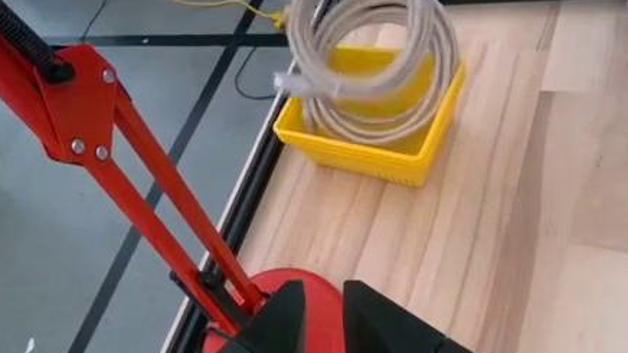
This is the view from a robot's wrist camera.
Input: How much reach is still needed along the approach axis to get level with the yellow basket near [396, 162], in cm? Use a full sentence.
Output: Ignoring sideways offset, the yellow basket near [396, 162] is ahead of the fingertips along the gripper's axis by 30 cm.
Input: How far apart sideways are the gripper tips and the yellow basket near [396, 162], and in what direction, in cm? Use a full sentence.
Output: To line the gripper up with the yellow basket near [396, 162], it needs to move 9 cm right.
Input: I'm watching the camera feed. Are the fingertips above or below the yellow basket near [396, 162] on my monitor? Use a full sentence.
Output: The fingertips appear below the yellow basket near [396, 162] in the picture.
